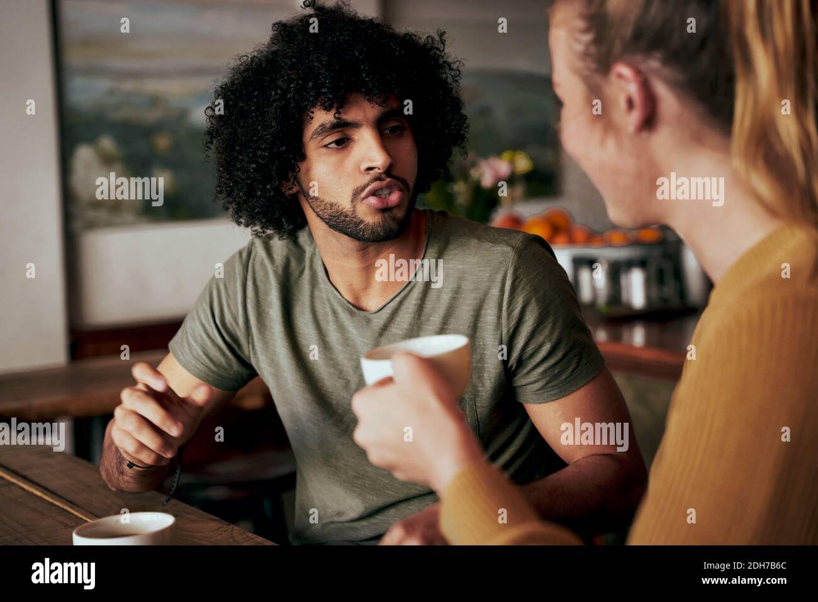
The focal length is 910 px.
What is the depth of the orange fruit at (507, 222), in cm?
307.2
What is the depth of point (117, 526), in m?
0.96
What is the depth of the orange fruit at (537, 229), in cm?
307.6
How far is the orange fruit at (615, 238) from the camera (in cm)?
304.3
